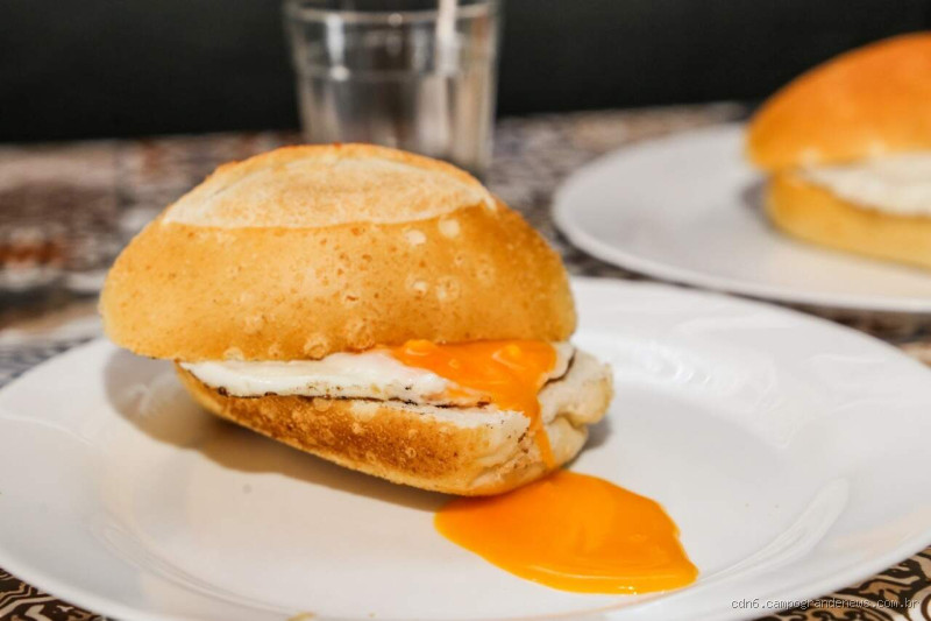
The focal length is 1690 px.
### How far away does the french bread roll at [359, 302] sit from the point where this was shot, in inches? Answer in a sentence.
The french bread roll at [359, 302] is at a depth of 16.5 inches.

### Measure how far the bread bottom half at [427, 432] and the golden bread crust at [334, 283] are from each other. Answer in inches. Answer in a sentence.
A string stretched from the bread bottom half at [427, 432] to the golden bread crust at [334, 283] would measure 1.7 inches.

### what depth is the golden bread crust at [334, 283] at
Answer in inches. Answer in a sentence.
Looking through the camera, the golden bread crust at [334, 283] is about 16.5 inches away.

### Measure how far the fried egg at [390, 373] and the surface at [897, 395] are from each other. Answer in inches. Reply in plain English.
Straight-line distance, the fried egg at [390, 373] to the surface at [897, 395]: 5.3 inches.

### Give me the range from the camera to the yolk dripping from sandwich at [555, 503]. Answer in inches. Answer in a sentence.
Measured from the camera, the yolk dripping from sandwich at [555, 503] is 16.3 inches away.

